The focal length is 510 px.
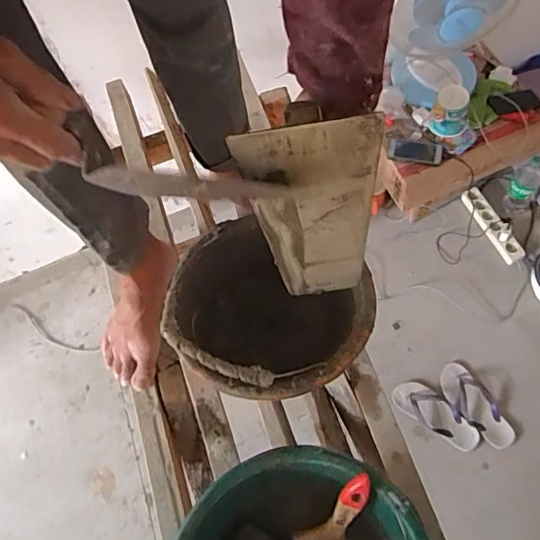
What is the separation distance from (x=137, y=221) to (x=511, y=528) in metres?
1.25

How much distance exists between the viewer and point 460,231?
1.64m

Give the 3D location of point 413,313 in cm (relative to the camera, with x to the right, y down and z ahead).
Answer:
(45.9, 13.5, 163.8)

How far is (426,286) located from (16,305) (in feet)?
4.59

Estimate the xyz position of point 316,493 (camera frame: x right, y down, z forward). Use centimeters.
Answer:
(5.2, 24.5, 59.1)

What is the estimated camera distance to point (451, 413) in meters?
1.47

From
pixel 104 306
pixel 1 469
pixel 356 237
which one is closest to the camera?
pixel 356 237

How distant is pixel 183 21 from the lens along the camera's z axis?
558 millimetres

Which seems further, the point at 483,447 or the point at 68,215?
the point at 483,447

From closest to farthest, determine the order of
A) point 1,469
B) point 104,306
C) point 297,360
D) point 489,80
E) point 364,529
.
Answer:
point 364,529
point 297,360
point 489,80
point 1,469
point 104,306

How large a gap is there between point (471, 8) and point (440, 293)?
0.86 metres

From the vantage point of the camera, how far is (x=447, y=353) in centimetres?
156.8

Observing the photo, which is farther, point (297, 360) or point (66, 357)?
point (66, 357)

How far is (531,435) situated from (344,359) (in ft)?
3.70

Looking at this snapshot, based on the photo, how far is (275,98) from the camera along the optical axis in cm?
101.3

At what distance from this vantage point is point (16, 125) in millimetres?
342

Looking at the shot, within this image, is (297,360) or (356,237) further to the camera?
(297,360)

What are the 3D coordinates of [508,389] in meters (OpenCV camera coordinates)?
(0.704, 0.348, 1.524)

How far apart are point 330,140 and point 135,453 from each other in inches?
55.12

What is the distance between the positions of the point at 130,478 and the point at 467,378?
100.2cm

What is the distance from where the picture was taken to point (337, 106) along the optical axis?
41.1cm

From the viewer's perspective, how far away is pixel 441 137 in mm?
1365

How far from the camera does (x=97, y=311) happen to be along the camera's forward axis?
5.850 ft
